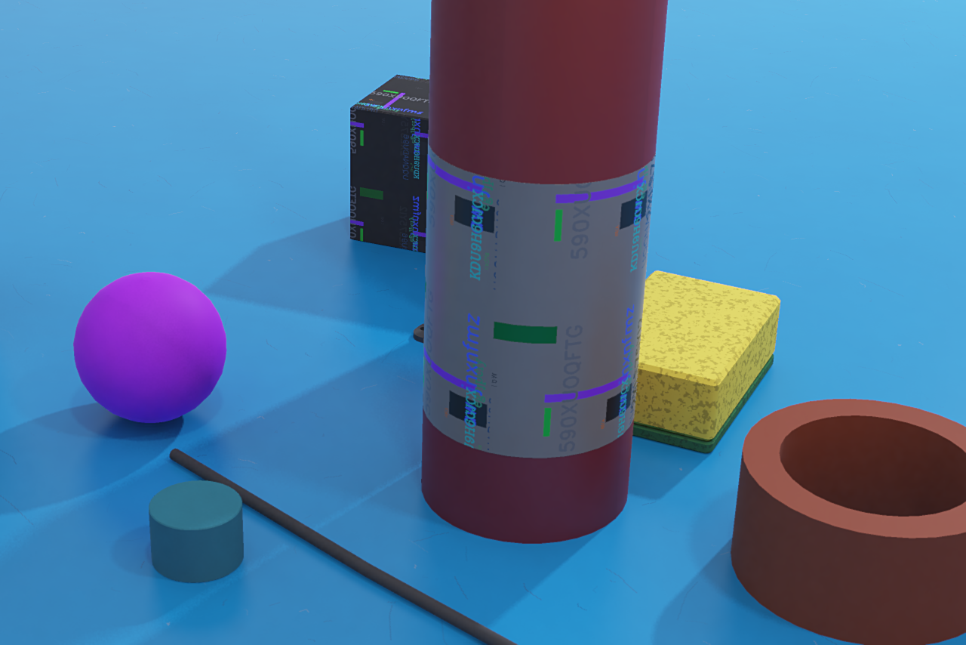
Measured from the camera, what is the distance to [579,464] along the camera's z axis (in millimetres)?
688

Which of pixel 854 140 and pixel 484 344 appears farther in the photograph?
pixel 854 140

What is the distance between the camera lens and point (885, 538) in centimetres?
62.5

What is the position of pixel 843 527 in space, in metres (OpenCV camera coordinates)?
(0.130, 0.074, 0.629)

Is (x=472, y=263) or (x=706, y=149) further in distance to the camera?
(x=706, y=149)

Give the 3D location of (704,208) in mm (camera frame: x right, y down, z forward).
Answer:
(131, -67, 1027)

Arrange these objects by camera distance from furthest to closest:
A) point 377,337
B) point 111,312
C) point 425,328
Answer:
1. point 377,337
2. point 111,312
3. point 425,328

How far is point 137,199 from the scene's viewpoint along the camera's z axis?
1.01 m

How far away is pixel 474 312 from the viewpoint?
0.66 m

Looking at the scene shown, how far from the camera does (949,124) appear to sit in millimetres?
1179

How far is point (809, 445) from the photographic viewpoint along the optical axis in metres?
0.70

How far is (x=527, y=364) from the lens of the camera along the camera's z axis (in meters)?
0.66

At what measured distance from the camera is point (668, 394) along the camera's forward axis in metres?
0.76

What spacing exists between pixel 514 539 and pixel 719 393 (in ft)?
0.40

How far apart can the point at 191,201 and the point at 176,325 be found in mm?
281

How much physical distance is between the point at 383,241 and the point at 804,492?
1.224 feet

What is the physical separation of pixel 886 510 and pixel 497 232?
211 mm
